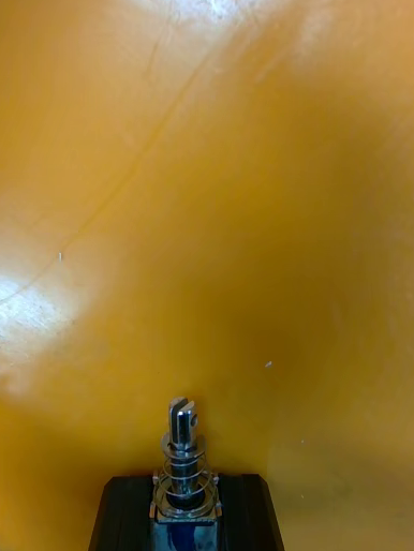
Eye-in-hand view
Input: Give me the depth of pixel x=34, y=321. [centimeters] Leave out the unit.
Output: 8.4
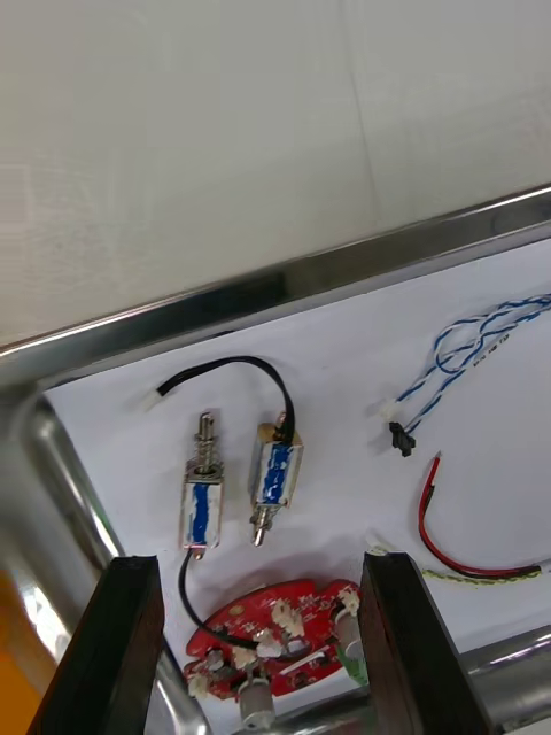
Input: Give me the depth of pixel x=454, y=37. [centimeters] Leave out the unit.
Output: 14.8
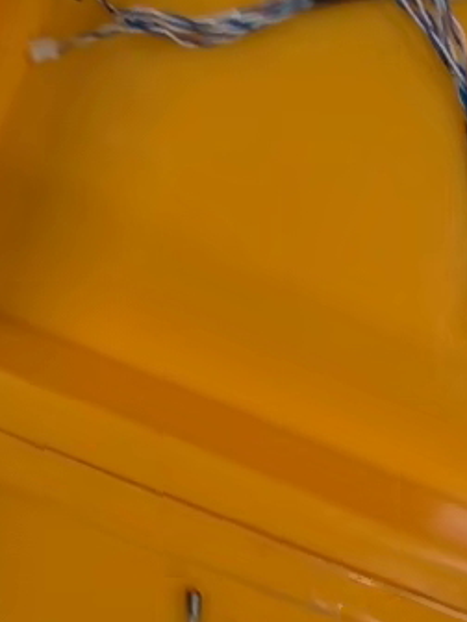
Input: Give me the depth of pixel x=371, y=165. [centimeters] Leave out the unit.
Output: 25.9
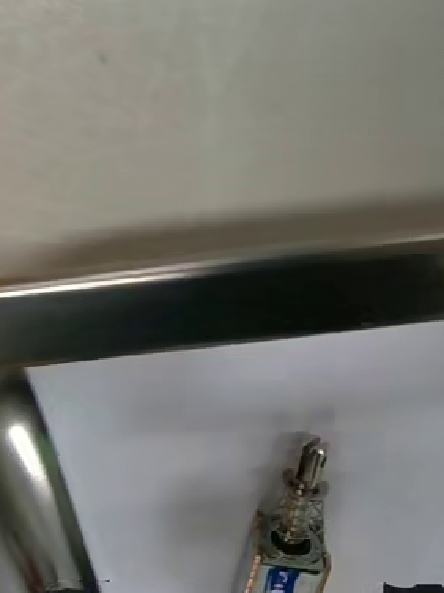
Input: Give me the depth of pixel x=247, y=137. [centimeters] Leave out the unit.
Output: 9.8
